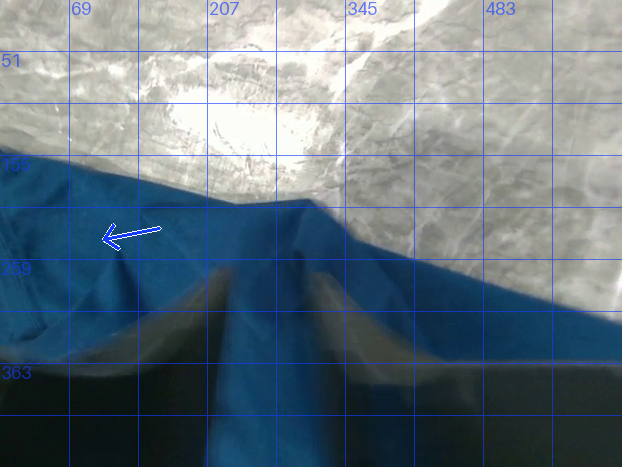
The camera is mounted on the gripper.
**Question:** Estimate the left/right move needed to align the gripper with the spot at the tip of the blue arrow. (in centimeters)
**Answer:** left: 7.8 centimetres

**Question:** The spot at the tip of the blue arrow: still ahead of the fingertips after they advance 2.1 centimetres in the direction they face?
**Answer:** yes

